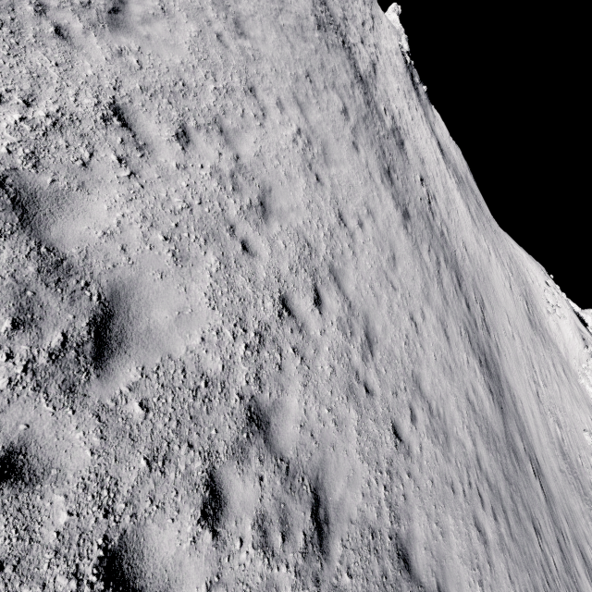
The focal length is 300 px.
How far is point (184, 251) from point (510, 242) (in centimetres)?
4981

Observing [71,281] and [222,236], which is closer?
[71,281]

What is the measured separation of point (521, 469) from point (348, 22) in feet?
85.0

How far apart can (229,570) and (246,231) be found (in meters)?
4.99

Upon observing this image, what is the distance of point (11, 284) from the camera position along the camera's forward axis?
3.02 m

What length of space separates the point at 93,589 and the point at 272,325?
145 inches

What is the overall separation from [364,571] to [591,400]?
4558 centimetres

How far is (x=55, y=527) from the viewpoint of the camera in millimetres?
2590

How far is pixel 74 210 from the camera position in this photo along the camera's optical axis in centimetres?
371

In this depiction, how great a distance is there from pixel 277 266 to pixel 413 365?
5.48 m

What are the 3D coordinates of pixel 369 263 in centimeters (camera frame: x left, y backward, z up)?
(-225, -905, 100)

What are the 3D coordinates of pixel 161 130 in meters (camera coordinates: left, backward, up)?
(2.33, -5.13, 2.86)

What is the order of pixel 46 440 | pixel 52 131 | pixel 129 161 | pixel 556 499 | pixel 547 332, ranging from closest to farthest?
pixel 46 440 < pixel 52 131 < pixel 129 161 < pixel 556 499 < pixel 547 332

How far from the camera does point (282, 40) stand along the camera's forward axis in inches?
392

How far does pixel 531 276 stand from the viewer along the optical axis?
39.1m

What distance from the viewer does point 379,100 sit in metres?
17.0

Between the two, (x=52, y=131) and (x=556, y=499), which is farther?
(x=556, y=499)

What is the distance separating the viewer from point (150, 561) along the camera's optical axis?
294 centimetres

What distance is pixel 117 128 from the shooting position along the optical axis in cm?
453

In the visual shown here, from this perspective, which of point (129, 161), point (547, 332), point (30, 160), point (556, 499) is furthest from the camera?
point (547, 332)

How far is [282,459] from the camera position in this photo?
451cm

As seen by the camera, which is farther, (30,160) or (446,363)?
(446,363)

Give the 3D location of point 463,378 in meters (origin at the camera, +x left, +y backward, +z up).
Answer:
(-6.53, -11.51, -3.22)
